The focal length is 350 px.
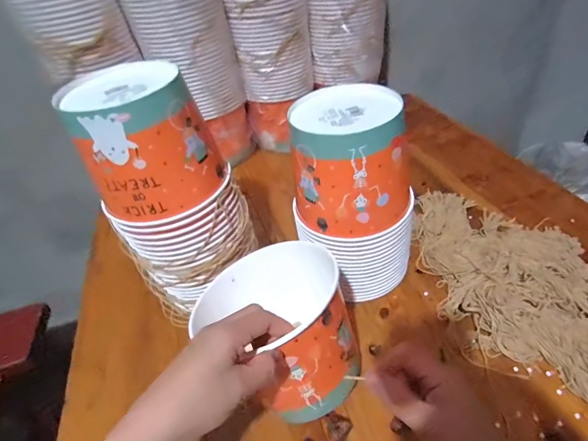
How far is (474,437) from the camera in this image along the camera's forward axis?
36.6cm

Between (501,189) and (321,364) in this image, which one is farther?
(501,189)

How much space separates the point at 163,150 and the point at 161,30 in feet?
1.245

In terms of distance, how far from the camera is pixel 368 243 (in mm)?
445

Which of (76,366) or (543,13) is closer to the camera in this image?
(76,366)

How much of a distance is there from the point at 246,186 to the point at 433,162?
1.363 feet

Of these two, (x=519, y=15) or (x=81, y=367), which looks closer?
(x=81, y=367)

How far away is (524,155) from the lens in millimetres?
1207

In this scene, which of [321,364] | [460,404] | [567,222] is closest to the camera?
[321,364]

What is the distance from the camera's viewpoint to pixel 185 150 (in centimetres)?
40.5

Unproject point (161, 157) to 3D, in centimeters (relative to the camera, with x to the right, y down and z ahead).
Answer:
(-14.2, -6.8, 39.3)

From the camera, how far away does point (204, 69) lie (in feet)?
2.271

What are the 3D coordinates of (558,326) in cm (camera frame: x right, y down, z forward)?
(33.2, 13.3, 41.3)

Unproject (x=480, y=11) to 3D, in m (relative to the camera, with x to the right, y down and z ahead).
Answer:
(0.615, -0.686, 1.128)

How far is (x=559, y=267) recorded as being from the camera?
47.1 centimetres

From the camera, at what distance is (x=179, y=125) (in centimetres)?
39.4

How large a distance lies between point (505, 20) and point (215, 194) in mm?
1168

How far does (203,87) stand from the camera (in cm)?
70.8

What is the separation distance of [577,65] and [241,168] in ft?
3.466

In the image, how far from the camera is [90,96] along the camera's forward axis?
0.400 meters

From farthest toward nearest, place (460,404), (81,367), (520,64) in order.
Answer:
(520,64) → (81,367) → (460,404)

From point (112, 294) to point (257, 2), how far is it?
574mm

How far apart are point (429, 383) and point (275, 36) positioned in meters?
0.652
